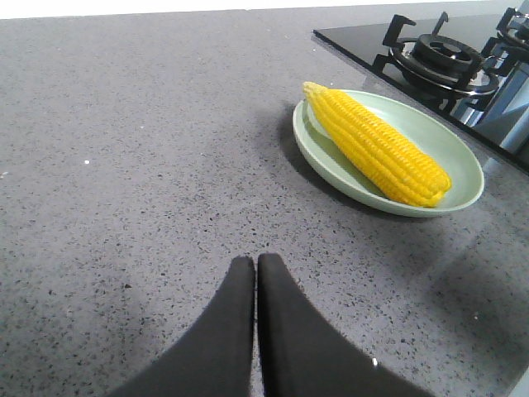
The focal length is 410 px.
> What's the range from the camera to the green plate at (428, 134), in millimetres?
469
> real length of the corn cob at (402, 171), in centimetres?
17.3
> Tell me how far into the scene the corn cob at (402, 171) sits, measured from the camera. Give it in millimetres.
351
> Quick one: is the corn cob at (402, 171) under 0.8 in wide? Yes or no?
No
